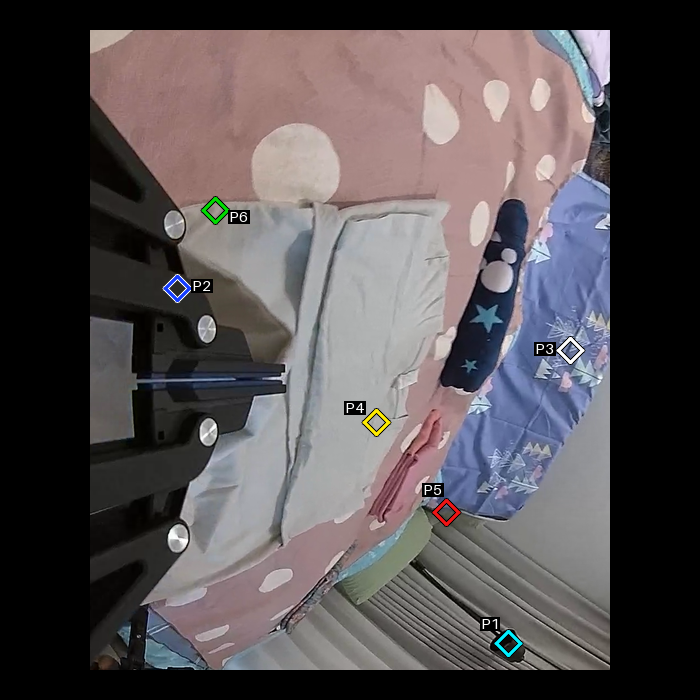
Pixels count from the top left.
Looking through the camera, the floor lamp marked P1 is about 875 mm away.
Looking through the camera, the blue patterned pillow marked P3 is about 1052 mm away.
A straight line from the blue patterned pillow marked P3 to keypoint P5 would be 1018 mm long.
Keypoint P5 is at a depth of 1552 mm.
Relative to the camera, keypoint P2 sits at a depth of 68 mm.
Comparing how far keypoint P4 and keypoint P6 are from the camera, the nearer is keypoint P6.
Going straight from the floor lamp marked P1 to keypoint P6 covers 1594 mm.
